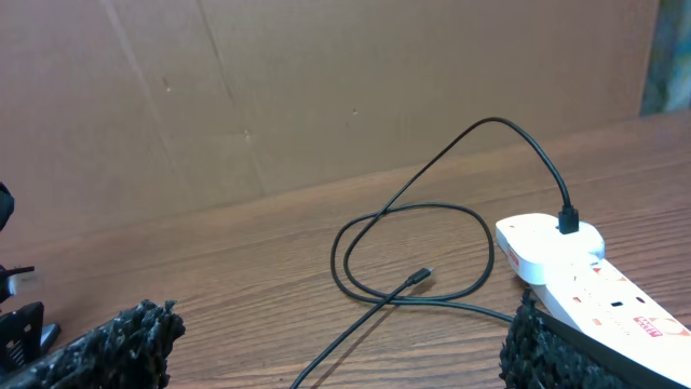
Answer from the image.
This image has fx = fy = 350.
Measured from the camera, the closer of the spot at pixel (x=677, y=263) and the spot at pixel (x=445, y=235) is the spot at pixel (x=677, y=263).
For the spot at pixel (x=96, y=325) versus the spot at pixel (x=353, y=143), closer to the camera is the spot at pixel (x=96, y=325).
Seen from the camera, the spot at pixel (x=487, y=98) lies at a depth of 58 centimeters.
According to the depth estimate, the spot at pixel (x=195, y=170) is 64 centimeters from the camera.
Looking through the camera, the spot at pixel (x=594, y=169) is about 47 centimeters away.
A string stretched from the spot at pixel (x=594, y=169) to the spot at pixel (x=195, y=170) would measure 63 centimeters.
